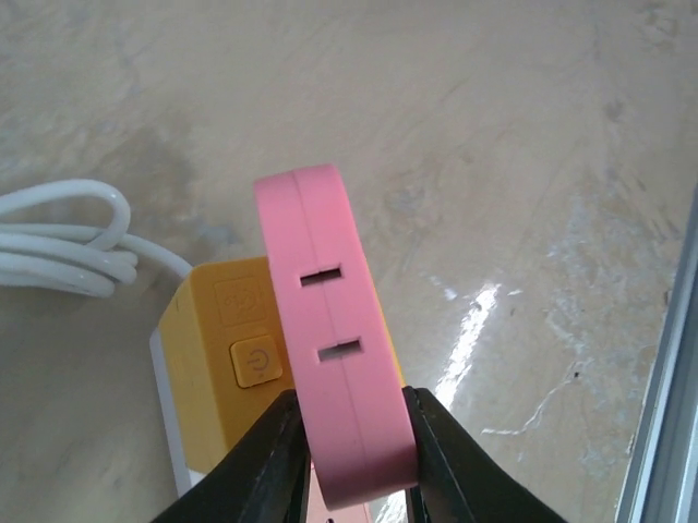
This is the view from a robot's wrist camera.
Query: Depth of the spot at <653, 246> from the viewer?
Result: It's 30.0 centimetres away.
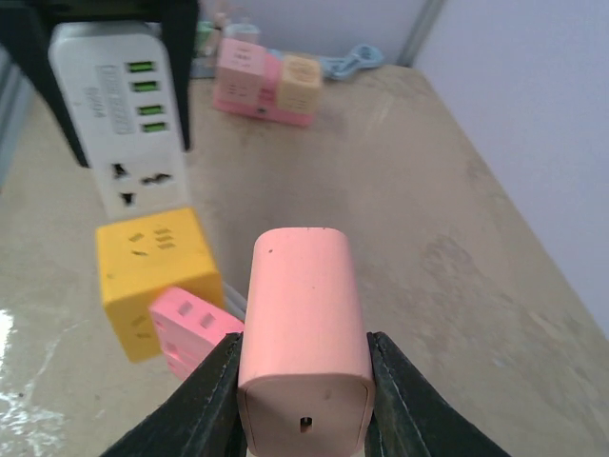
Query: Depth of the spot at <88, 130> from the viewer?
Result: It's 18.9 centimetres away.
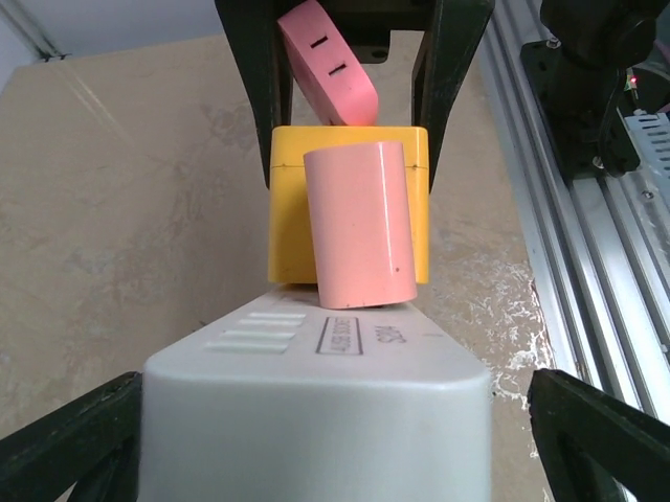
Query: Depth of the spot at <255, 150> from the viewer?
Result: It's 48.5 centimetres away.
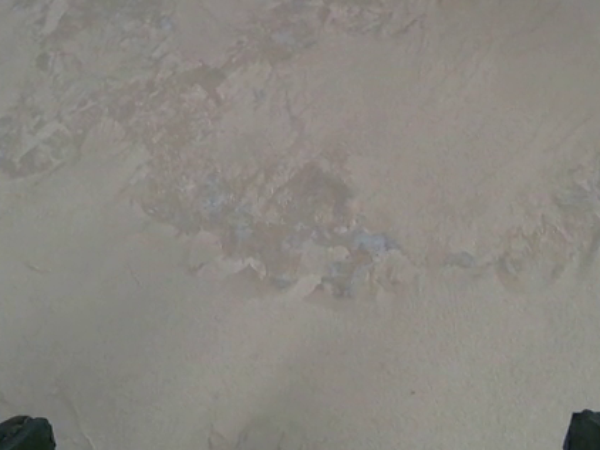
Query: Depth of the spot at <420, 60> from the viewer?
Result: It's 36.5 centimetres away.
